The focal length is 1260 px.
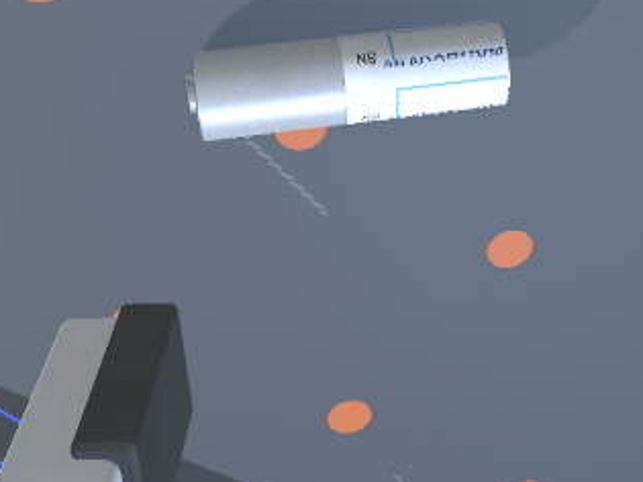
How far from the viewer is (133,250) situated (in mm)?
228

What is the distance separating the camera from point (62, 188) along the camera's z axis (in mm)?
219

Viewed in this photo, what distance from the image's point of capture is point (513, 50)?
21.3 cm

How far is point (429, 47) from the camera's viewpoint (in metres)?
0.20

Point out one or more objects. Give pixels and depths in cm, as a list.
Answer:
- battery [350,78]: 19.7 cm

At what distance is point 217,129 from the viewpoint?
0.20 meters

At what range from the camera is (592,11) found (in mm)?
210

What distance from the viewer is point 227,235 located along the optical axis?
0.752 feet

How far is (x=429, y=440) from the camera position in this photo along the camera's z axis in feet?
0.88
